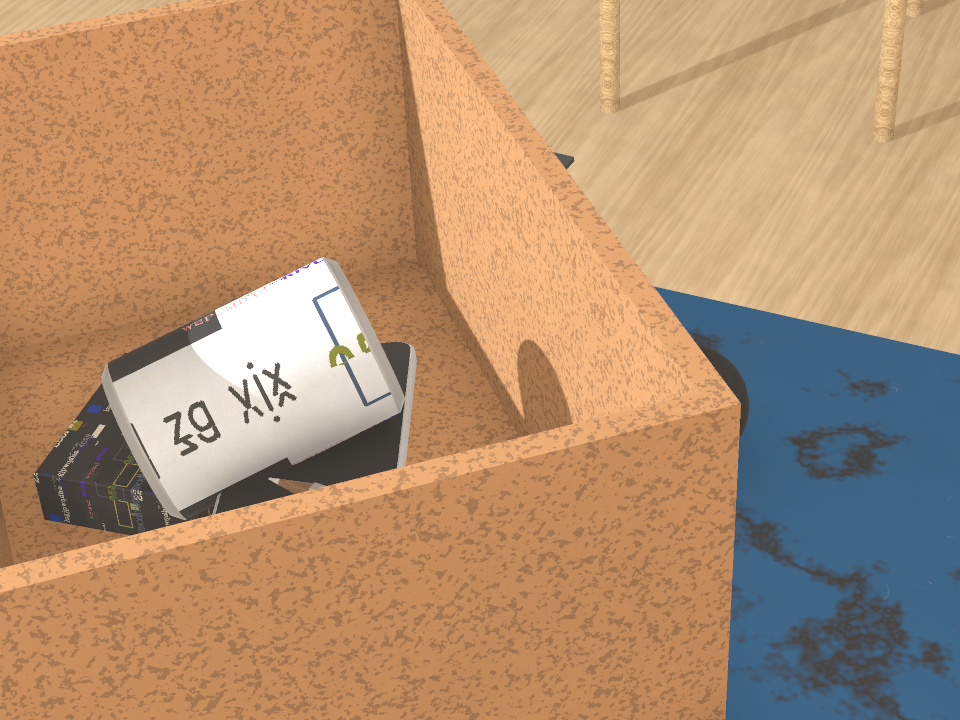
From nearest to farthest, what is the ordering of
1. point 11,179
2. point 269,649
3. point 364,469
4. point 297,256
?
point 269,649
point 364,469
point 11,179
point 297,256

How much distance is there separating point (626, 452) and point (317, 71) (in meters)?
0.371

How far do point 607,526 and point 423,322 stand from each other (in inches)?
13.26

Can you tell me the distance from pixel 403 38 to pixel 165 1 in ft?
7.055

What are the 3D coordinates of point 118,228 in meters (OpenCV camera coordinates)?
(-0.181, -0.066, 0.944)

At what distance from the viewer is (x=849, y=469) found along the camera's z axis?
86.9cm

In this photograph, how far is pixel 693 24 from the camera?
2.844 m

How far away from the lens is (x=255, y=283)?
0.990 meters

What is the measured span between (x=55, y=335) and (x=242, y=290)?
0.324 ft

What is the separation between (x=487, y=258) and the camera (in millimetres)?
869

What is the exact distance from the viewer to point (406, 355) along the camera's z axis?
0.871 m

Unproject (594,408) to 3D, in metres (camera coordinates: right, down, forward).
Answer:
(0.046, 0.020, 0.761)

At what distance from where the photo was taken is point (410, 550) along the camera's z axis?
623 millimetres

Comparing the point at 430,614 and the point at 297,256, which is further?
the point at 297,256

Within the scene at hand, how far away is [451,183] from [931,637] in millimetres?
308

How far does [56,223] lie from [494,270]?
22.8 cm

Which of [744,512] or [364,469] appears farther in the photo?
[744,512]

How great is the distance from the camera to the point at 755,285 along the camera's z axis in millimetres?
2288

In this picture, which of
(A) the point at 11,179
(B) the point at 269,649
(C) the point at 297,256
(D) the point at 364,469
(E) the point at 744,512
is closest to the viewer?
(B) the point at 269,649

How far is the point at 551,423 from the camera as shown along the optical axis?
829mm

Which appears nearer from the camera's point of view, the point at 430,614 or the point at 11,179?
the point at 430,614

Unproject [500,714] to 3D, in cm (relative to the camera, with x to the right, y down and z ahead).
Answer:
(0.7, 12.9, 68.3)

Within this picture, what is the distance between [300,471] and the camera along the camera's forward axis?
0.789m
